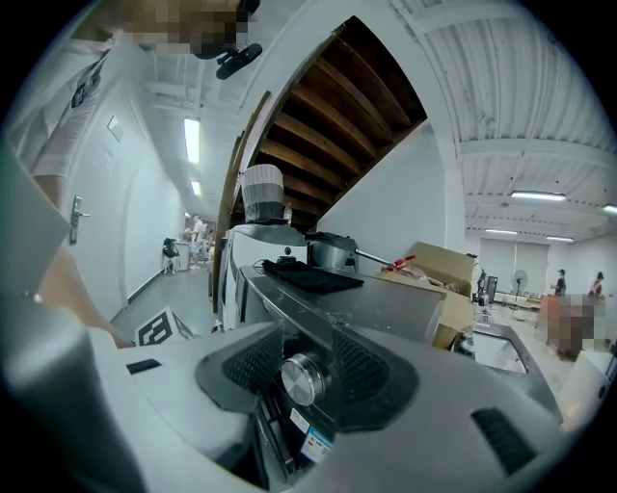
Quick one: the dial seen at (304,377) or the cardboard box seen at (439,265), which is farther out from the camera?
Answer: the cardboard box
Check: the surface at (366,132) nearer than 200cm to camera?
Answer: yes
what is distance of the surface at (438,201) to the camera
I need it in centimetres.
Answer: around 110.5cm
